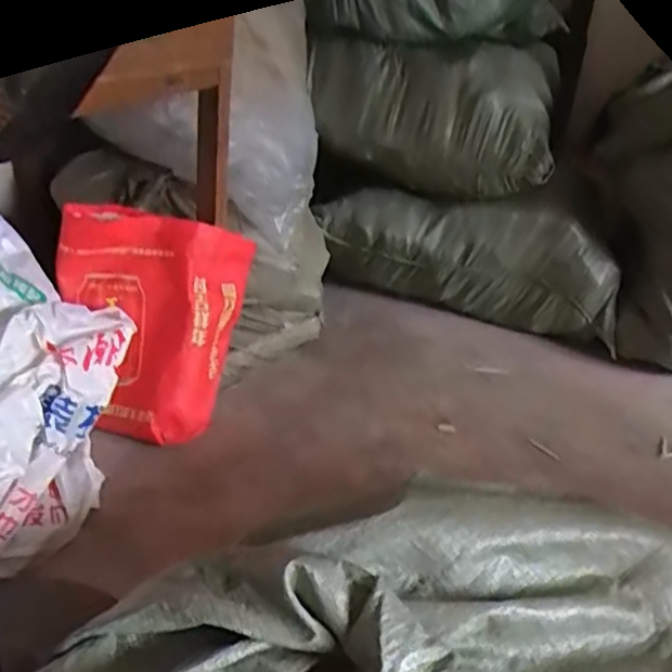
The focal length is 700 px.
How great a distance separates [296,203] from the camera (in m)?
1.382

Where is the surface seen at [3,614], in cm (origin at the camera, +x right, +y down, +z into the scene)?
(-39.3, 32.8, 82.6)

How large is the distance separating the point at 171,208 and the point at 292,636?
0.894 meters

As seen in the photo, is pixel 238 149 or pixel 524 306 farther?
pixel 524 306

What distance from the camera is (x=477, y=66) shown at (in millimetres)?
1537

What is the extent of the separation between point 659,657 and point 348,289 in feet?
3.787

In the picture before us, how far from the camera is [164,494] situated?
115.6 cm

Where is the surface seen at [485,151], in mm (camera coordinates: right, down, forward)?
(341, -423, 1600)

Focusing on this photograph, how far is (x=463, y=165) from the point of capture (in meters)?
1.652

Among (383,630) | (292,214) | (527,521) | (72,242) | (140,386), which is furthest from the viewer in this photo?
(292,214)

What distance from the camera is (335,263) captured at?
5.867ft

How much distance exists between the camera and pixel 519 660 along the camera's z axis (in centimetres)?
80.4

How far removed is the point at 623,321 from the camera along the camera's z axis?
5.499 ft

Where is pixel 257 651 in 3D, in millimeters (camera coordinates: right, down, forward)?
(-81, 326, 722)

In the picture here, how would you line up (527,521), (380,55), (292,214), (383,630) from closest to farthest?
(383,630), (527,521), (292,214), (380,55)

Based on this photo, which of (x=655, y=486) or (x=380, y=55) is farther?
(x=380, y=55)

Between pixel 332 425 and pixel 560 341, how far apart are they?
77.0cm

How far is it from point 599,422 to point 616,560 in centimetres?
65.0

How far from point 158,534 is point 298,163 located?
2.478 ft

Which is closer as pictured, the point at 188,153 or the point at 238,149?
the point at 238,149

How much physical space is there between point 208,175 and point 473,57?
2.282 ft

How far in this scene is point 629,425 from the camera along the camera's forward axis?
1489 mm

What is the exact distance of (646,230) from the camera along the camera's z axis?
1.668 m
